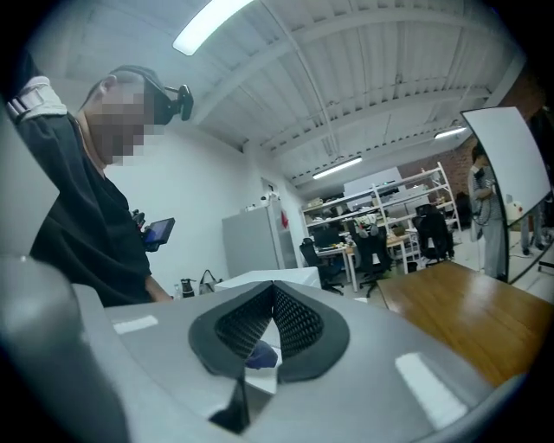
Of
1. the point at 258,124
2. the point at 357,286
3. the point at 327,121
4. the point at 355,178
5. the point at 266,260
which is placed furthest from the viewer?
the point at 355,178

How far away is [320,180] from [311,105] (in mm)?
2382

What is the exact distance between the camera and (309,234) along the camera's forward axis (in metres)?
3.49

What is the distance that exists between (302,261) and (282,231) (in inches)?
72.88

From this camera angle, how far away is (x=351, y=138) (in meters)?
2.30

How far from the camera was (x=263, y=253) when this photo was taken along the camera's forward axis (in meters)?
1.06

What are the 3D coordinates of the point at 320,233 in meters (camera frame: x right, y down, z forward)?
(1.056, 0.382, 3.004)

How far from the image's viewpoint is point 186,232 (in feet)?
3.35

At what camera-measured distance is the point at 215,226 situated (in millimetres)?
1293

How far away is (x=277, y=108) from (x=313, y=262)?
2.63m

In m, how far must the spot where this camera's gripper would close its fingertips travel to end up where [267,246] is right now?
0.96

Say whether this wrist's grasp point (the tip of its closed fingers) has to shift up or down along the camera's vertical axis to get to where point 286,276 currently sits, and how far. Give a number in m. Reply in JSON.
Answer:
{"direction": "down", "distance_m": 0.218}

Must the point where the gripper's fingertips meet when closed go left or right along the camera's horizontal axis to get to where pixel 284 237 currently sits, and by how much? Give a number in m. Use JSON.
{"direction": "right", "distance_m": 0.080}

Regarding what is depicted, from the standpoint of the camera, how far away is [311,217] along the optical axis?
11.482 ft

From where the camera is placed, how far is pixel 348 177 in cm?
329.4

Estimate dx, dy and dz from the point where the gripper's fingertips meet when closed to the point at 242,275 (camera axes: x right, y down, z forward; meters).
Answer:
(-0.194, 0.301, 0.635)

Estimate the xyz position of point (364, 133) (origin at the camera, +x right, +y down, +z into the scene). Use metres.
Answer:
(1.857, -1.748, 2.164)

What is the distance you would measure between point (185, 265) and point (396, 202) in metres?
3.95

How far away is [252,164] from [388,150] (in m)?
3.37

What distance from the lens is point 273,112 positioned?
1577mm

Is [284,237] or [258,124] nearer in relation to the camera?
[284,237]

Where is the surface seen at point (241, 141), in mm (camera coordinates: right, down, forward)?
(-584, -1295, 2030)

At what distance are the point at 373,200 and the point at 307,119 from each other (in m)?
2.31

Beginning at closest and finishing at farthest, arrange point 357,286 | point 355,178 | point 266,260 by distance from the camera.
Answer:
point 266,260 → point 357,286 → point 355,178

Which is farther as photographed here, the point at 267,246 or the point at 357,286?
the point at 357,286

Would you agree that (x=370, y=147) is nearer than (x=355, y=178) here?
Yes

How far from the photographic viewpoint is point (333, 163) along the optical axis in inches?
129.01
